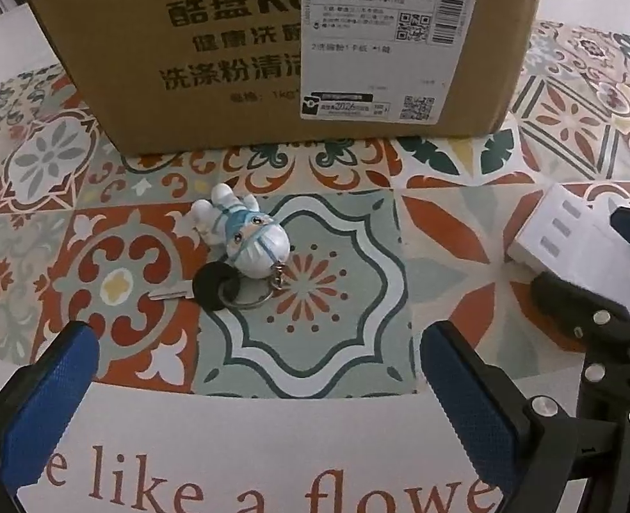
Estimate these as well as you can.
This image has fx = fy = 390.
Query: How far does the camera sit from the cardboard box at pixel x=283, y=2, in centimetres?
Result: The camera is 14 centimetres from the cardboard box at pixel x=283, y=2.
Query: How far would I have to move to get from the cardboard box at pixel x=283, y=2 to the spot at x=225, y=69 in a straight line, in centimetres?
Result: That's roughly 5 centimetres.
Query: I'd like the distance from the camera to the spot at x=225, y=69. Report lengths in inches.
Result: I'd estimate 7 inches.
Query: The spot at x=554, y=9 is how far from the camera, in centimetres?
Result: Around 29 centimetres.
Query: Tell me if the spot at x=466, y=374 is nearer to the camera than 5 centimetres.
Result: No.
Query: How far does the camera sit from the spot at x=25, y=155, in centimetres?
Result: It's about 24 centimetres away.
